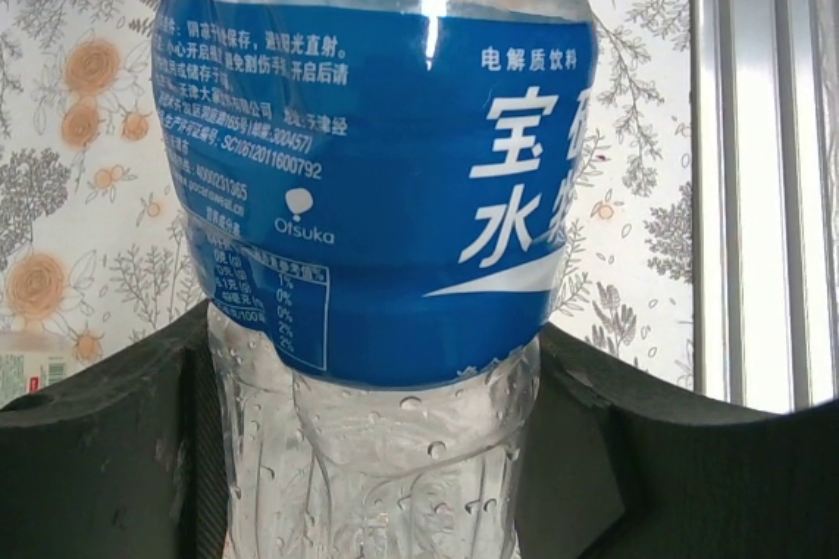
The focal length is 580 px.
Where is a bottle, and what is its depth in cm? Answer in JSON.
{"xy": [376, 46], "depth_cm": 5.6}
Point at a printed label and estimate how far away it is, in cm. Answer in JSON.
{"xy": [373, 164], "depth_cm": 6.0}
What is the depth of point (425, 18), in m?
0.056
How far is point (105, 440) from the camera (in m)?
0.067
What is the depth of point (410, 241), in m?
0.062
